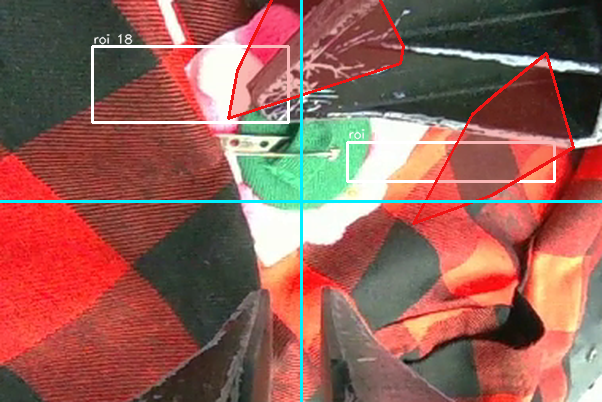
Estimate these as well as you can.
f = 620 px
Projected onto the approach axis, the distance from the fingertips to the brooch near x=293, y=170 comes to 4.9 cm.
